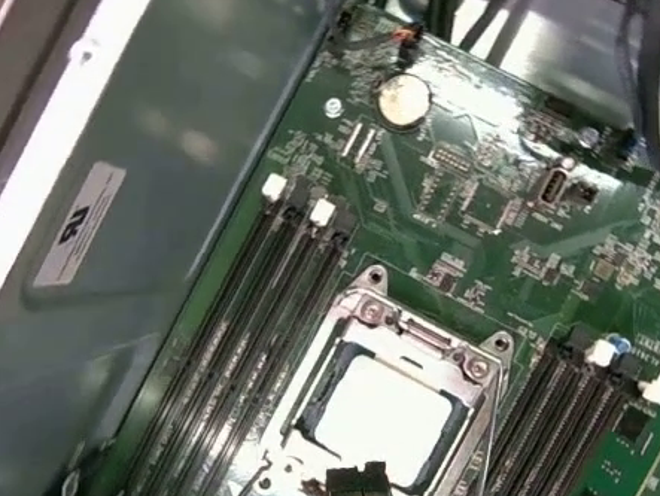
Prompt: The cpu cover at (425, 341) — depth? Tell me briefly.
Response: From the lens, the cpu cover at (425, 341) is about 228 mm away.

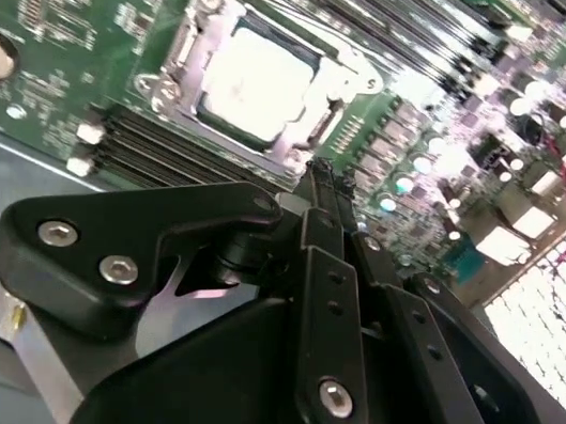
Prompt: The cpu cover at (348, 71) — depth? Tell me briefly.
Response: From the lens, the cpu cover at (348, 71) is about 196 mm away.

